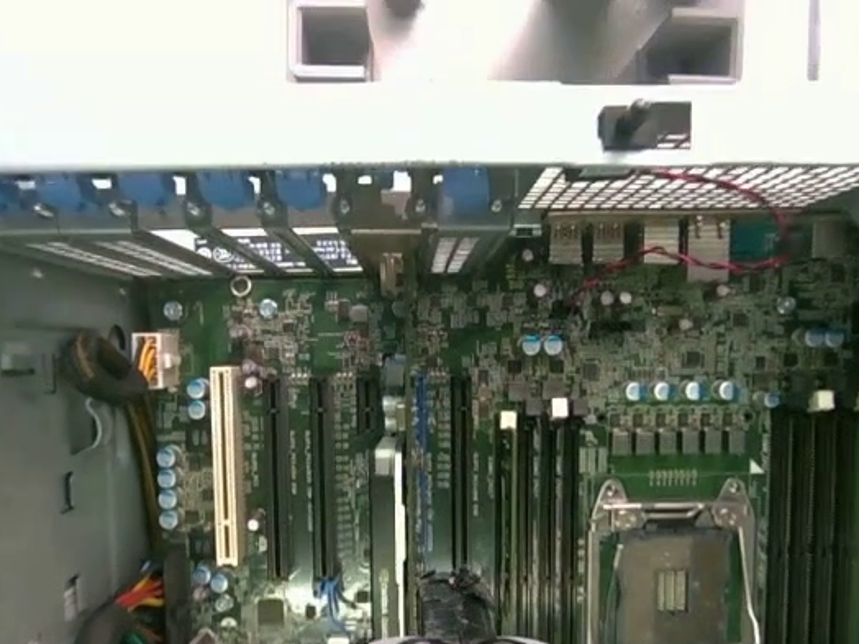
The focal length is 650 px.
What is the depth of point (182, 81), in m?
0.13
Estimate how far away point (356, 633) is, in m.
0.29
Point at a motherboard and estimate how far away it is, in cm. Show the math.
Position in the image: (546, 425)
Opposite edges: (159, 442), (849, 456)
Apparent size = sqrt((849 - 159)**2 + (456 - 442)**2) = 690 px
True size ~ 30.8 cm
Depth = focal length * true size / apparent size = 650 * 30.8 / 690 = 29.0 cm
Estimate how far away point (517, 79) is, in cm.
29.2
